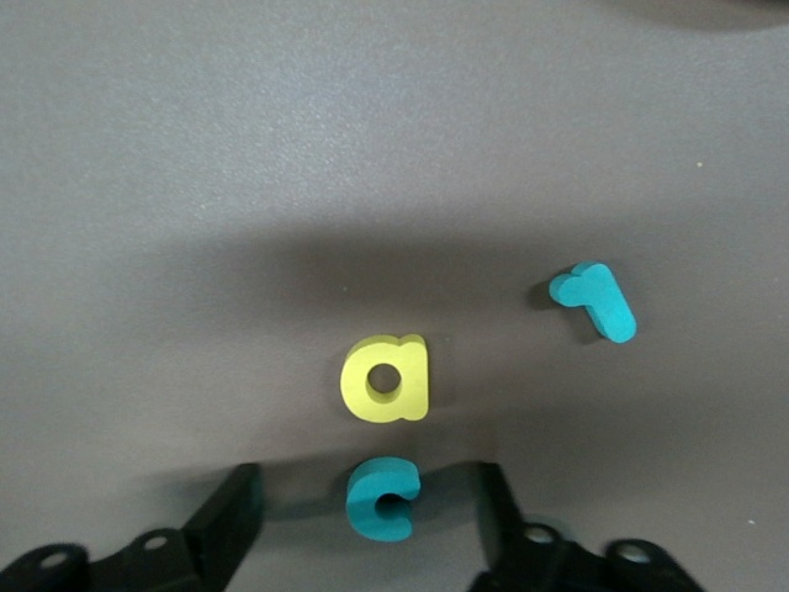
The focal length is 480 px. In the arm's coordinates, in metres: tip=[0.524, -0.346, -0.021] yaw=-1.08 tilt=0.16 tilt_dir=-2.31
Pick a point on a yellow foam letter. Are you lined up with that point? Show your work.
Yellow foam letter: at (407, 354)
Spot straight below the gripper: (368, 482)
Error right in the image ≈ 0.013 m
Error up in the image ≈ 0.052 m
Image right, in the arm's axes = (cos(yaw), sin(yaw)) = (cos(-1.08), sin(-1.08)) = (0.471, -0.882)
Image up, in the arm's axes = (-sin(yaw), cos(yaw)) = (0.882, 0.471)
Move = error right · image right + error up · image up = 0.013 · (0.471, -0.882) + 0.052 · (0.882, 0.471) = (0.052, 0.013) m
Target = tip + move = (0.524, -0.346) + (0.052, 0.013) = (0.576, -0.333) m
Length of the move = √(0.052² + 0.013²) = 0.054 m
Lined up (within 0.02 m)? 0.054 ≥ 0.02, so no
